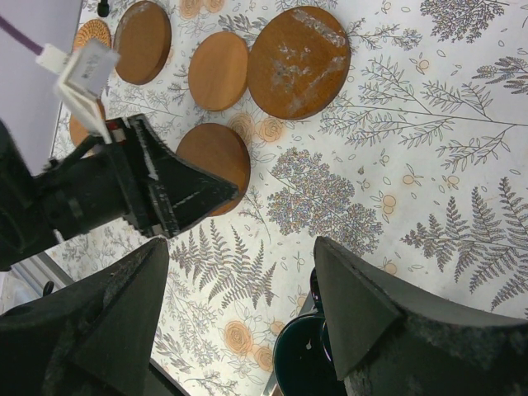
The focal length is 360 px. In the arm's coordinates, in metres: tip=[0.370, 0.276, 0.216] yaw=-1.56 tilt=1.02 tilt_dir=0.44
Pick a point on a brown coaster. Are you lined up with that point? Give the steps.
Brown coaster: pixel (301, 49)
Going straight down, the gripper lands at: (375, 224)
Offset right in the image ~ -0.063 m
Offset up in the image ~ 0.169 m
Image right, in the arm's axes = (cos(yaw), sin(yaw)) = (cos(-1.56), sin(-1.56)) = (0.011, -1.000)
Image up, in the arm's axes = (-sin(yaw), cos(yaw)) = (1.000, 0.011)
Move = offset right * image right + offset up * image up = -0.063 * (0.011, -1.000) + 0.169 * (1.000, 0.011) = (0.168, 0.065) m
New position = tip + move = (0.370, 0.276) + (0.168, 0.065) = (0.538, 0.341) m
Length of the move = sqrt(0.168**2 + 0.065**2) = 0.180 m
Lined up (within 0.02 m)? 0.180 >= 0.02, so no
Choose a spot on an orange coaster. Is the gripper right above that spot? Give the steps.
Orange coaster: pixel (220, 57)
Going straight down, the gripper lands at: (375, 224)
Offset right in the image ~ -0.166 m
Offset up in the image ~ 0.188 m
Image right, in the arm's axes = (cos(yaw), sin(yaw)) = (cos(-1.56), sin(-1.56)) = (0.011, -1.000)
Image up, in the arm's axes = (-sin(yaw), cos(yaw)) = (1.000, 0.011)
Move = offset right * image right + offset up * image up = -0.166 * (0.011, -1.000) + 0.188 * (1.000, 0.011) = (0.186, 0.168) m
New position = tip + move = (0.370, 0.276) + (0.186, 0.168) = (0.556, 0.444) m
Length of the move = sqrt(0.186**2 + 0.168**2) = 0.251 m
Lined up (within 0.02 m)? 0.251 >= 0.02, so no
